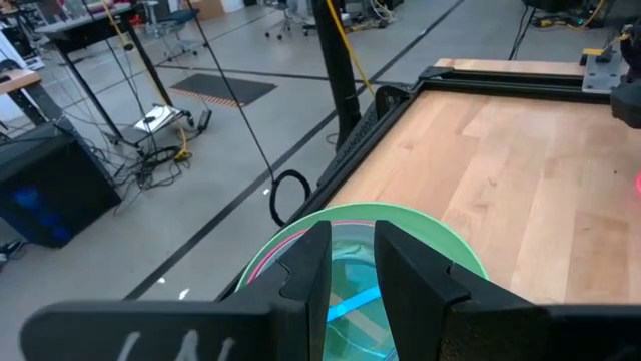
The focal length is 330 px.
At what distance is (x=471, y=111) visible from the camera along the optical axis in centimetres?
61.1

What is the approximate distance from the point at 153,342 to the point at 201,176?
7.615ft

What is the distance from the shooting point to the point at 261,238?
1661mm

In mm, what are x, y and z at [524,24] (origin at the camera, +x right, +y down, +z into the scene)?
(2083, -1649, 3320)

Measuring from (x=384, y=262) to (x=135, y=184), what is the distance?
2577mm

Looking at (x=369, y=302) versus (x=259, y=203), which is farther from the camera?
(x=259, y=203)

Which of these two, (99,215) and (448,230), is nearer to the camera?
(448,230)

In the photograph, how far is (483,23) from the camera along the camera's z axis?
3.543 metres

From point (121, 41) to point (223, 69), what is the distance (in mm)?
1738

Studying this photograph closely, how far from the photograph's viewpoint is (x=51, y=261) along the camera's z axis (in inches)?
71.97

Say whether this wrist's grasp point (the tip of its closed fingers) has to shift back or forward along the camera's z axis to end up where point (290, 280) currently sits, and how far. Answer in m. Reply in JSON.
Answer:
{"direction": "back", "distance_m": 0.044}

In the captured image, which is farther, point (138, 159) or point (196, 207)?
point (138, 159)

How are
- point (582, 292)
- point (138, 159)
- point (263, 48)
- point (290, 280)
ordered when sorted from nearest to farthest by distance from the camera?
point (290, 280) → point (582, 292) → point (138, 159) → point (263, 48)

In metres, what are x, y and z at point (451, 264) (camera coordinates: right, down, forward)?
(0.029, 0.018, 0.074)

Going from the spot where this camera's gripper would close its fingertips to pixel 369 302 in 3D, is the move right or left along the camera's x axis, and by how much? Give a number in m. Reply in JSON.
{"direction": "right", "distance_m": 0.035}

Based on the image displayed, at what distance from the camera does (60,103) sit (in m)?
2.984

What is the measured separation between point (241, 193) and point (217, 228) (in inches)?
11.34

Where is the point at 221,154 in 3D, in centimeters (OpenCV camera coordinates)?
(-74.2, -21.3, 237.5)

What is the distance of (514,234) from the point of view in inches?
15.17

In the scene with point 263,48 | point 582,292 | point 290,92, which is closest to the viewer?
point 582,292

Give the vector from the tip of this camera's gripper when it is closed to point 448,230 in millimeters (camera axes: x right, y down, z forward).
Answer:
(124, 31, 239)

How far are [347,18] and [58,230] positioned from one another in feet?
13.305

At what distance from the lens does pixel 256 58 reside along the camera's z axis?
156.34 inches

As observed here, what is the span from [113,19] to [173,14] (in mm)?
2818

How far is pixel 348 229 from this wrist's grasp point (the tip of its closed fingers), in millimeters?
265

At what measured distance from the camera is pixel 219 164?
2.281 metres

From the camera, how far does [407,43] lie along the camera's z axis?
3506mm
